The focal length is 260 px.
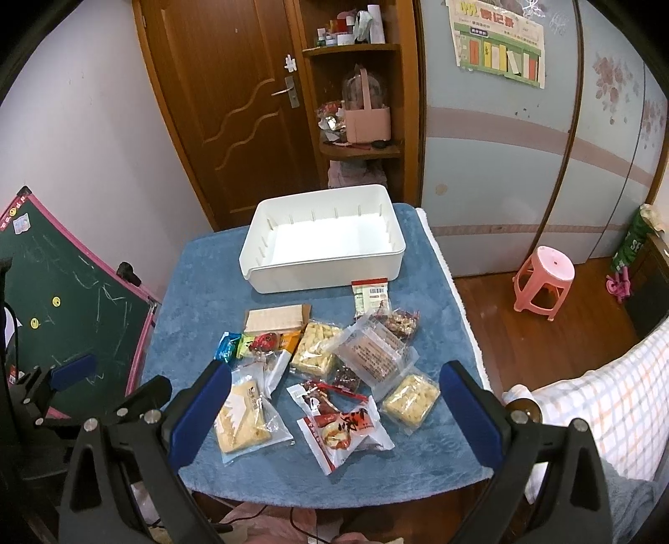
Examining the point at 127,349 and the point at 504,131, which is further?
the point at 504,131

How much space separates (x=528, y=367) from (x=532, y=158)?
946mm

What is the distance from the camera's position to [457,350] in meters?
0.387

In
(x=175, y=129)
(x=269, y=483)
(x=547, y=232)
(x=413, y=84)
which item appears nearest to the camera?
(x=269, y=483)

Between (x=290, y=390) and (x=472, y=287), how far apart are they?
47.78 inches

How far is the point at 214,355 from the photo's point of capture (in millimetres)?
441

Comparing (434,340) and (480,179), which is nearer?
(434,340)

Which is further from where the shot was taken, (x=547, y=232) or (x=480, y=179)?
(x=547, y=232)

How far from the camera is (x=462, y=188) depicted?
877mm

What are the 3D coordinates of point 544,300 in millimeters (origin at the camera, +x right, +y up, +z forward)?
(1188, -69, 1089)

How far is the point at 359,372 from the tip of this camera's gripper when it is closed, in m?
0.255

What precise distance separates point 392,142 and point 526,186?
634 millimetres

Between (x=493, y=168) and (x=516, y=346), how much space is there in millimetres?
837

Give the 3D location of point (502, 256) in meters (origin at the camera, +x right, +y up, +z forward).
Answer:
(0.913, 0.171, 1.174)

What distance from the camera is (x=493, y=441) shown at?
0.061 m

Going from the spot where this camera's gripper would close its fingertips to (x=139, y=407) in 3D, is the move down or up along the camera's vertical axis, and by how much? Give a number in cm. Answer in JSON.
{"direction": "down", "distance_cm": 2.9}

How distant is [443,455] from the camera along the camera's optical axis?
286 millimetres

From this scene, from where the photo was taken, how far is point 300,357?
39.0 cm

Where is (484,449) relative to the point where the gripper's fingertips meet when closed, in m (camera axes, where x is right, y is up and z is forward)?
(0.051, -0.020, -0.064)

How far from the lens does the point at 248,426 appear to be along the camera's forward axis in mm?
325

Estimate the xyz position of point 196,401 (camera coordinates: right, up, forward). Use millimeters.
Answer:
(-52, -42, 79)

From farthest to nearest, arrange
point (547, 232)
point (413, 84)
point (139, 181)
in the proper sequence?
1. point (547, 232)
2. point (139, 181)
3. point (413, 84)

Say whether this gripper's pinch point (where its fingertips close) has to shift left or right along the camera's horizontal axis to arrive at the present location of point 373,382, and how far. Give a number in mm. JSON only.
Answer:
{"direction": "right", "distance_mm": 55}

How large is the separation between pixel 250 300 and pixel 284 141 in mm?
1174

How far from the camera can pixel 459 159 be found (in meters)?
0.778

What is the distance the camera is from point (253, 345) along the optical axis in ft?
1.300

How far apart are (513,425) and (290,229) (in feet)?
2.103
